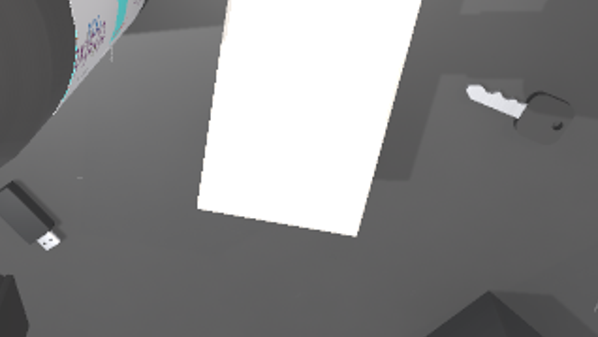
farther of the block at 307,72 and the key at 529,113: the key
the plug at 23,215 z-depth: 27 centimeters
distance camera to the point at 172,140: 26 centimeters
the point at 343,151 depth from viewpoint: 22 centimeters
